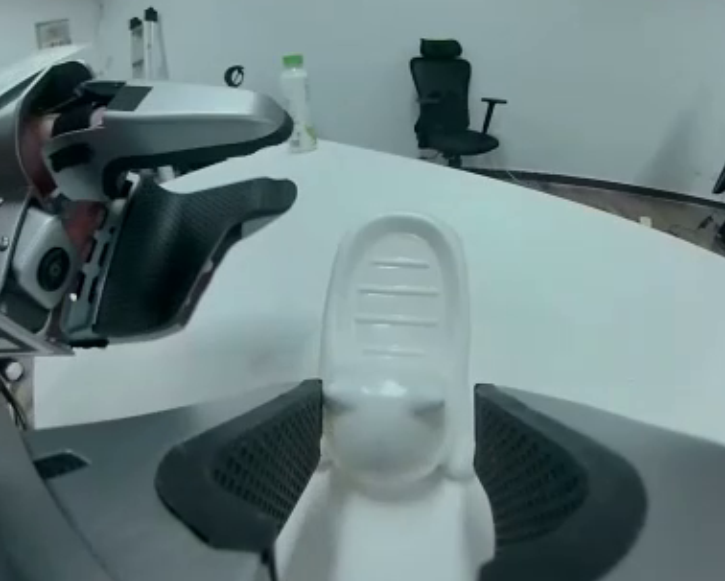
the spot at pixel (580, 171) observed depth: 204 centimeters
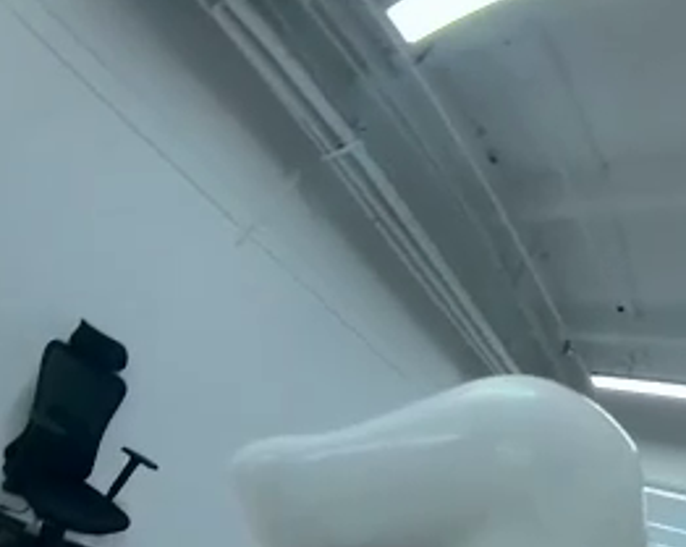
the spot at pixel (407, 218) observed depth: 278 centimeters
